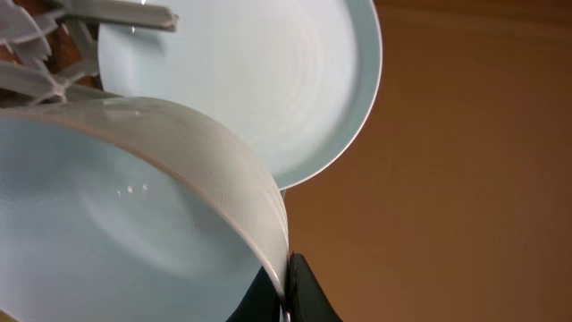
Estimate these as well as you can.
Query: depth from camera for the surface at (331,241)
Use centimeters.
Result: The depth is 56.8 centimeters.
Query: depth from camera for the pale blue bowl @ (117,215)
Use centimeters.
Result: The depth is 13.3 centimeters.
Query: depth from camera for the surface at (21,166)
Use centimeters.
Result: The depth is 10.1 centimeters.
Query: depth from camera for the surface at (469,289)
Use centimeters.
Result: The depth is 49.6 centimeters.
